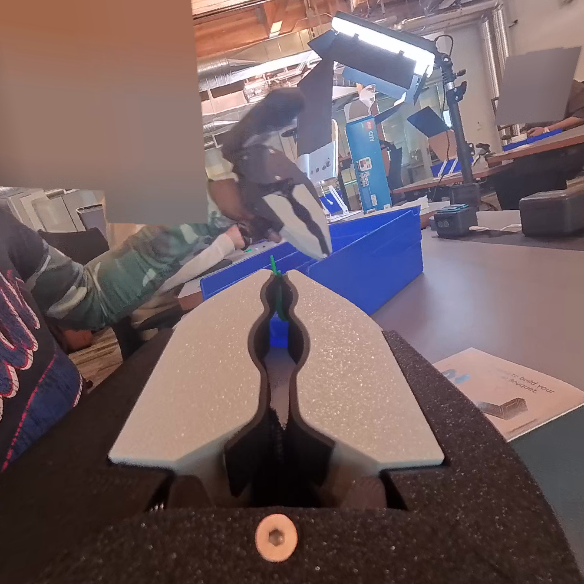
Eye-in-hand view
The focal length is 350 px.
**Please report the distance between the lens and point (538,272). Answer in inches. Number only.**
17.0

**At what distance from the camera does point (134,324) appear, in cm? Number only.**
101.6

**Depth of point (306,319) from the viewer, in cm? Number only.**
10.0

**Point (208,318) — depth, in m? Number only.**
0.099

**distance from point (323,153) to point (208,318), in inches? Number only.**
54.0

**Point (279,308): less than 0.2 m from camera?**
yes

